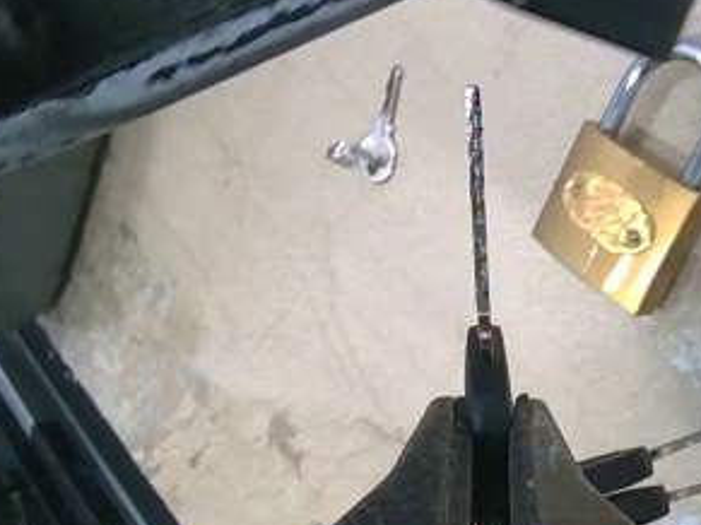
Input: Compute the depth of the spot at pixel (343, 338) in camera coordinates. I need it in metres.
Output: Approximately 0.30 m.
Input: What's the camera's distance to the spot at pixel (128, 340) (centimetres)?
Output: I'd say 42 cm.
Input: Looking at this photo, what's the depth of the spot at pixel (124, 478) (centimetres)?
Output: About 42 cm from the camera.
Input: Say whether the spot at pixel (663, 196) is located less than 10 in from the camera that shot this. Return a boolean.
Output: true
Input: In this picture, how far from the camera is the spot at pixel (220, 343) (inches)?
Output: 14 in.
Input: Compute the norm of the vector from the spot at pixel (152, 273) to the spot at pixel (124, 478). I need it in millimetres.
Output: 92 mm or so.
